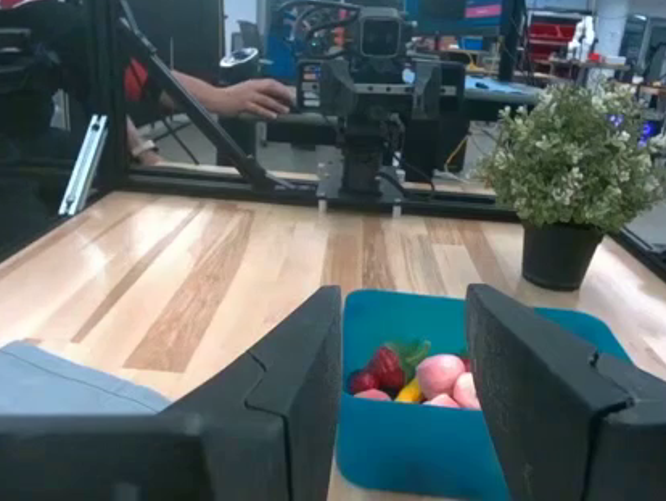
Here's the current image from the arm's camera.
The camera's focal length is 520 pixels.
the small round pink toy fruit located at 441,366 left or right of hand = right
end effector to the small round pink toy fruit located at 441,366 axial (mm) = 194
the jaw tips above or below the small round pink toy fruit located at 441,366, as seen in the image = above
